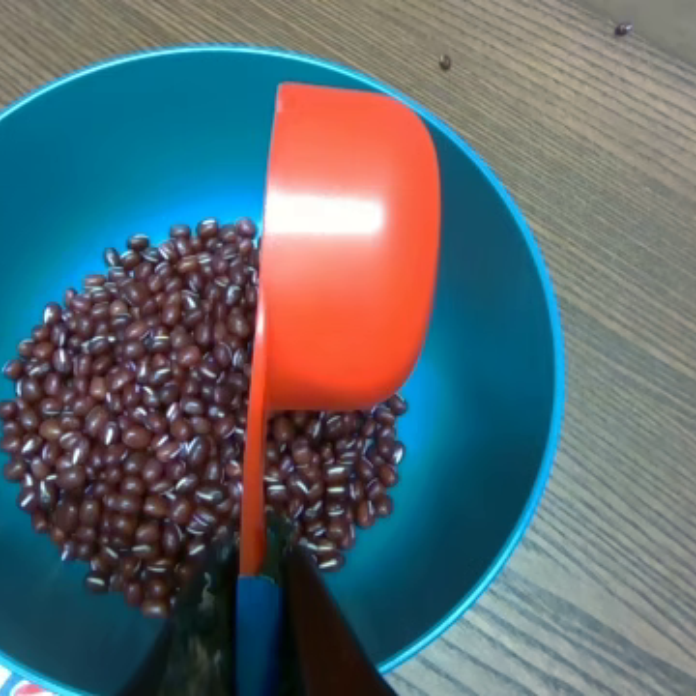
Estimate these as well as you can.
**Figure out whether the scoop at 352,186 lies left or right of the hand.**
right

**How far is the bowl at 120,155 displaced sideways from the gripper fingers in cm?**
left 4.8

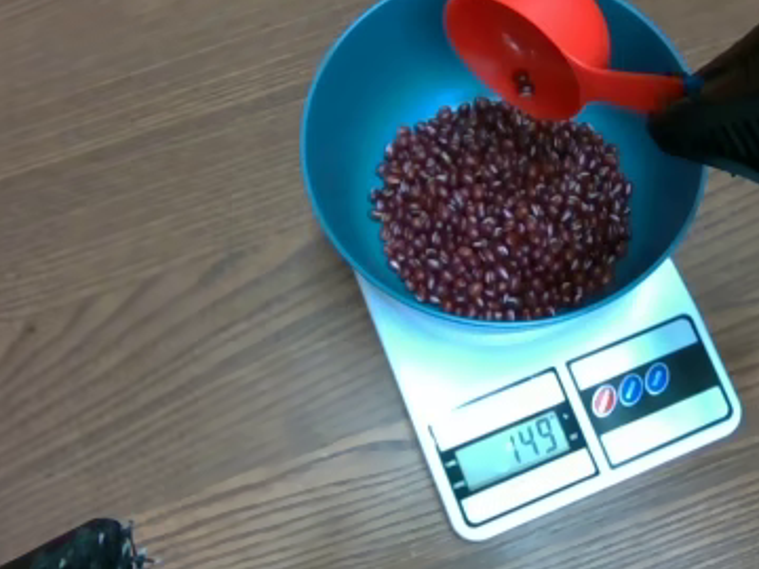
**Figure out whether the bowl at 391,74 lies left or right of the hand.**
left

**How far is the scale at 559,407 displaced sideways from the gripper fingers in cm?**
right 4.3

